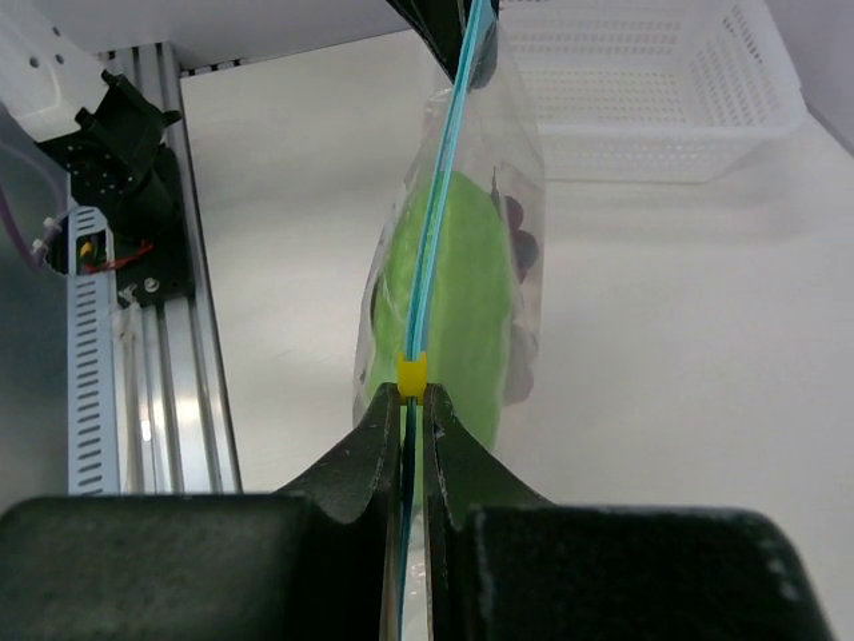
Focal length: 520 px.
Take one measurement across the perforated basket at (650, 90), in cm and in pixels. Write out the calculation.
Physical size ~ 27.4 cm
Edges: (529, 90), (799, 90)
Size in pixels = 799 - 529 = 270 px
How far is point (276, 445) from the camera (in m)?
0.43
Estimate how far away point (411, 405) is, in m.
0.13
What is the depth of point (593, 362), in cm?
46.2
